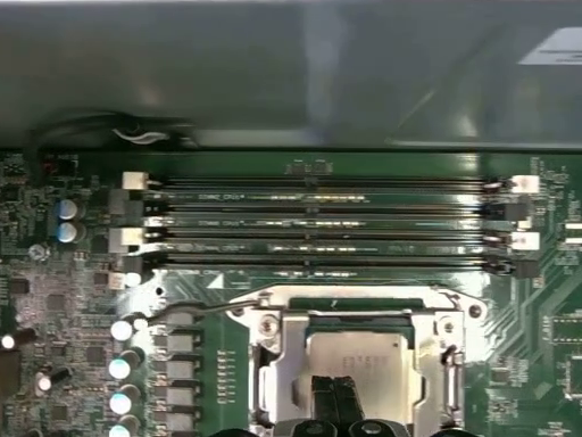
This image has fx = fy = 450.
(1) Estimate depth: the surface at (x=520, y=104).
(A) 20.7 centimeters (B) 11.0 centimeters
Solution: B
(2) What is the depth value of the surface at (x=40, y=405)?
(A) 18.6 centimeters (B) 50.3 centimeters (C) 30.6 centimeters (D) 11.3 centimeters
Solution: A
(3) If I drew a straight line from the surface at (x=373, y=106) to the surface at (x=39, y=306), how long would it be?
(A) 32.3 centimeters (B) 15.6 centimeters
Solution: B
